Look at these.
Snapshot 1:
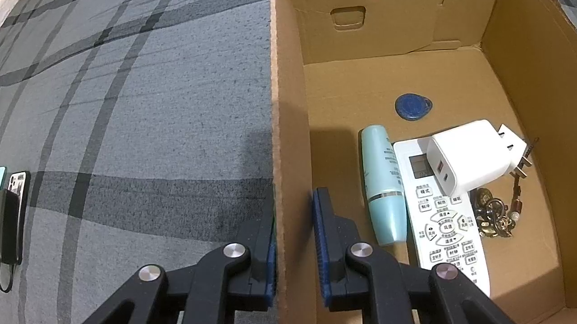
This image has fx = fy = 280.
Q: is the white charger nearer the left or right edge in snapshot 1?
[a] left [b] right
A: b
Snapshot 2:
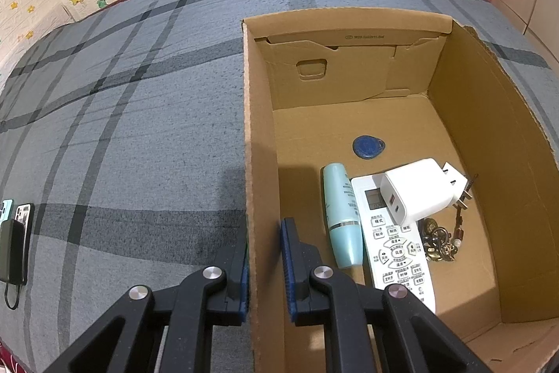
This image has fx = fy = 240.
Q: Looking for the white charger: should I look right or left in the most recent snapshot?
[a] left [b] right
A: b
